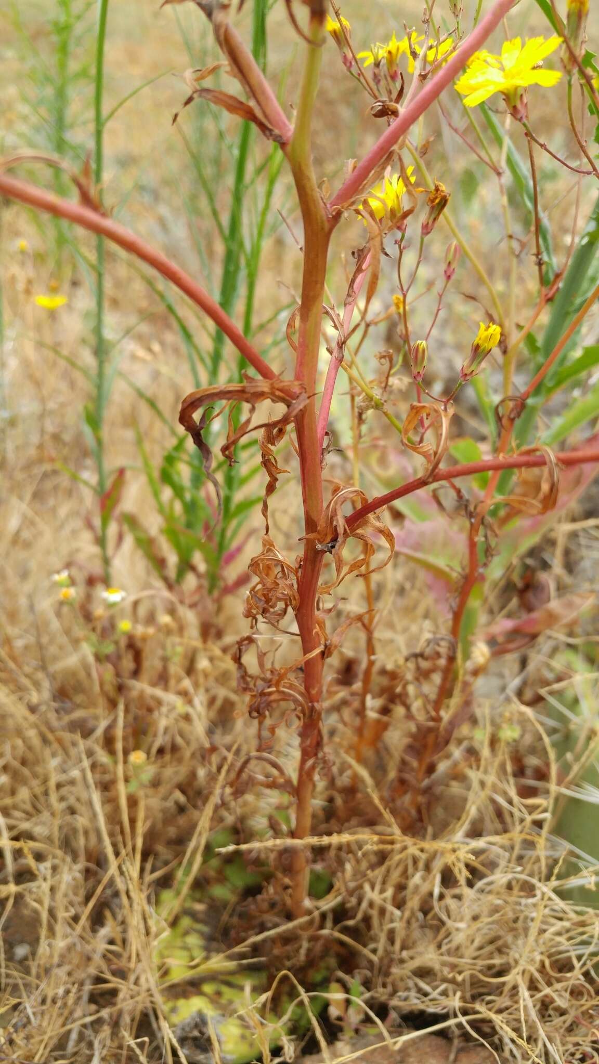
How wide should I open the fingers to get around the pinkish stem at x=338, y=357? 0.3 centimeters
